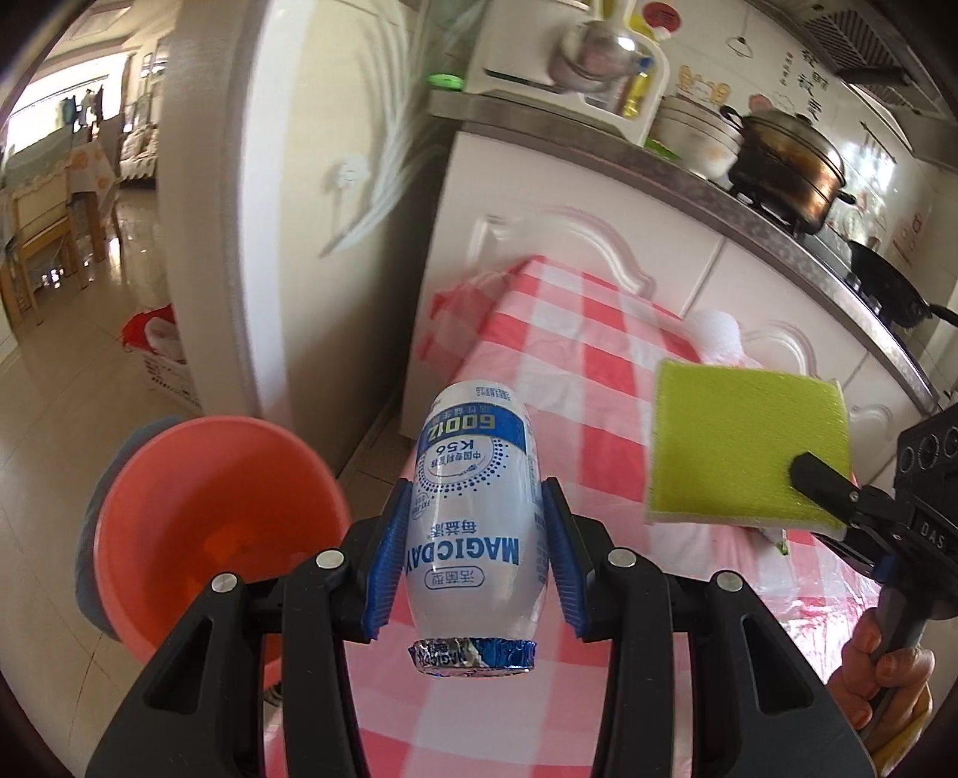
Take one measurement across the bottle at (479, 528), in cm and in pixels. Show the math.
True size ≈ 3.8 cm
Opposite edges: (408, 528), (545, 528)
Apparent size = 545 − 408 = 137 px
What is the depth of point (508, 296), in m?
0.38
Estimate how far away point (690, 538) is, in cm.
21.0
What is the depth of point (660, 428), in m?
0.16
